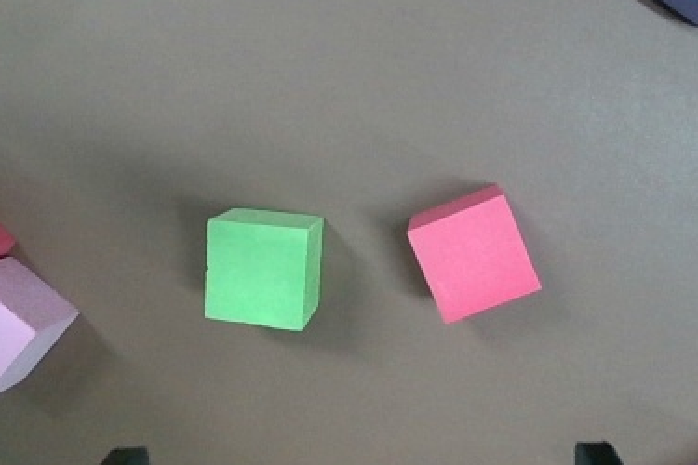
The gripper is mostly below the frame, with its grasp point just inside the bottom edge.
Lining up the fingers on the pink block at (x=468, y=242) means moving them 4.5cm to the right and 0.1cm up.
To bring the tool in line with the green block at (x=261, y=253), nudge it left.
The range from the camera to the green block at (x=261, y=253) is 41.4cm.
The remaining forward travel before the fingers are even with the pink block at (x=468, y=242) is 24.8cm.
